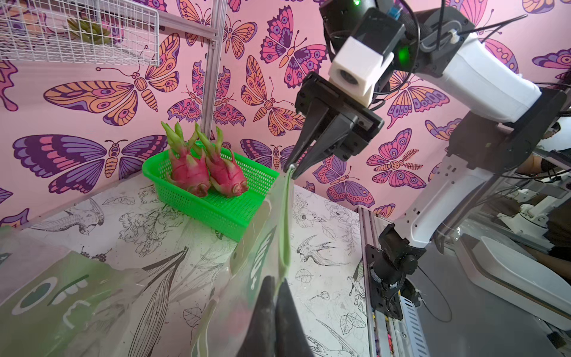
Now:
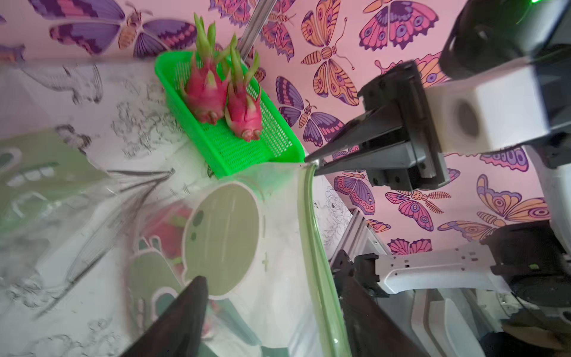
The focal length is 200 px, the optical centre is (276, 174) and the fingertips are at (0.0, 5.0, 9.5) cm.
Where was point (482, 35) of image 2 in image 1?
[337, 37]
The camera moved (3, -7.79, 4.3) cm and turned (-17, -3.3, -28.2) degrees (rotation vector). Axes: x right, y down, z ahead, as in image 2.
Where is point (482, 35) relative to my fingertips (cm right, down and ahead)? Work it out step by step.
Same point in image 1: (337, 37)
Lens distortion: small, but non-square pixels can throw off triangulation
Depth ≈ 16.0 cm
Right of the camera ≈ 16.6 cm
Down from the camera ≈ -10.4 cm
From the fingertips = (right, down, depth) - fingertips = (16.6, -10.4, 16.0) - (0.0, 5.0, 9.5) = (16.6, -15.4, 6.5) cm
Would the fingertips close on that exact spot? no
